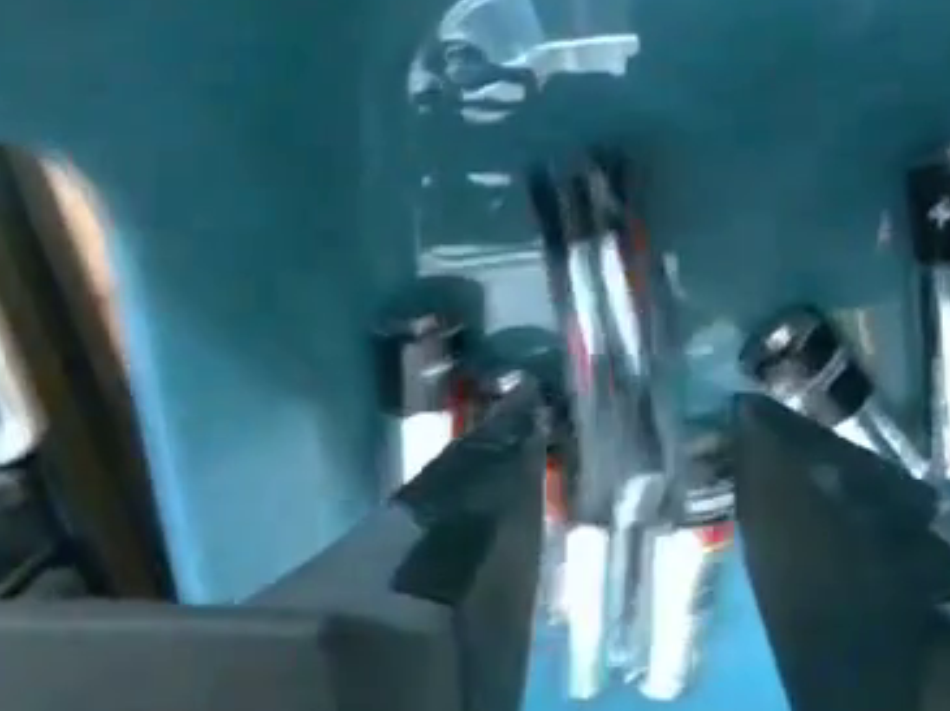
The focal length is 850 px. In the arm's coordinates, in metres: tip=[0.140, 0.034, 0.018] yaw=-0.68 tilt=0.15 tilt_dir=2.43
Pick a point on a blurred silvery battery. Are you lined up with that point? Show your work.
Blurred silvery battery: at (620, 475)
Spot straight below the gripper: (658, 375)
Error right in the image: about -0.006 m
Error up in the image: about -0.016 m
Image right, in the arm's axes = (cos(yaw), sin(yaw)) = (cos(-0.68), sin(-0.68)) = (0.778, -0.629)
Image up, in the arm's axes = (-sin(yaw), cos(yaw)) = (0.629, 0.778)
Move = error right * image right + error up * image up = -0.006 * (0.778, -0.629) + (-0.016) * (0.629, 0.778) = (-0.015, -0.009) m
New position = tip + move = (0.140, 0.034) + (-0.015, -0.009) = (0.125, 0.025) m
Distance to move = sqrt((-0.015)^2 + (-0.009)^2) = 0.017 m
Lined up (within 0.02 m)? 0.017 < 0.02, so yes
